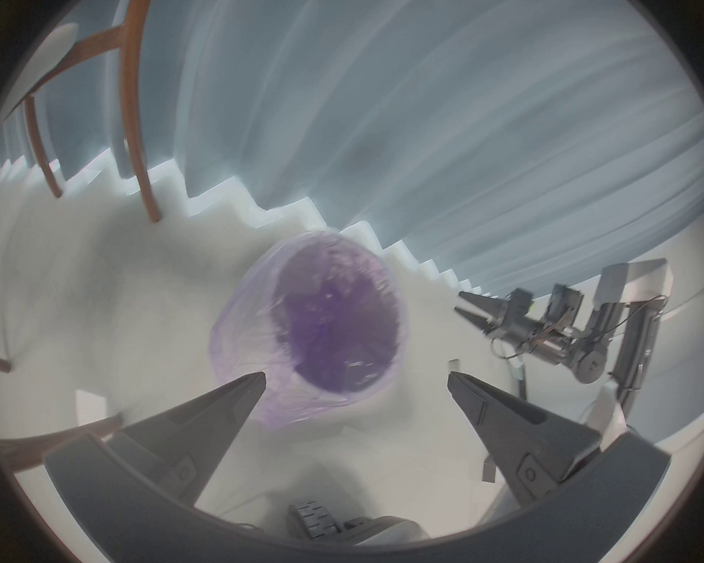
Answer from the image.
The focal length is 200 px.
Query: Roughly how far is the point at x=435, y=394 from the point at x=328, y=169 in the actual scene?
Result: about 834 mm
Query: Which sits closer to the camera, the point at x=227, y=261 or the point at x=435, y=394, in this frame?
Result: the point at x=227, y=261
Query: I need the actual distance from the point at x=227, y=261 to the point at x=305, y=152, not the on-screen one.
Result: about 290 mm
